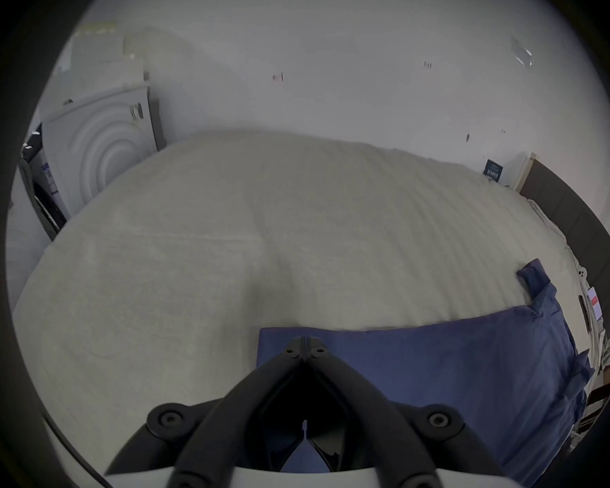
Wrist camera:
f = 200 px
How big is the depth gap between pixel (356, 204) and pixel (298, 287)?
about 5.0 inches

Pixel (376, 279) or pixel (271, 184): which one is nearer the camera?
pixel (376, 279)

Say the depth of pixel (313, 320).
about 6.8 inches

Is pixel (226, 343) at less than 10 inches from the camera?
yes

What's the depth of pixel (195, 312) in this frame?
about 6.5 inches

